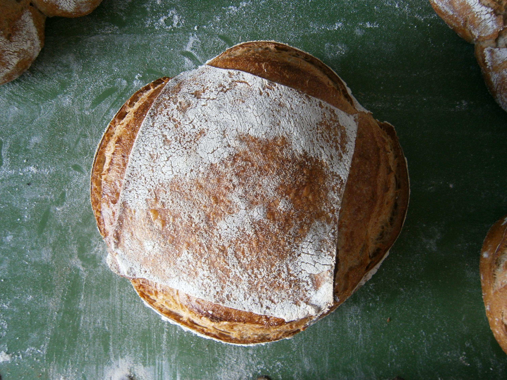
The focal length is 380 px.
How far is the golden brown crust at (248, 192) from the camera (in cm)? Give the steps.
Opposite edges: (89, 192), (409, 192)
Real size ~ 29.0 cm
Size in pixels = 409 - 89 = 320 px
Depth = focal length * real size / size in pixels = 380 * 29.0 / 320 = 34.4 cm
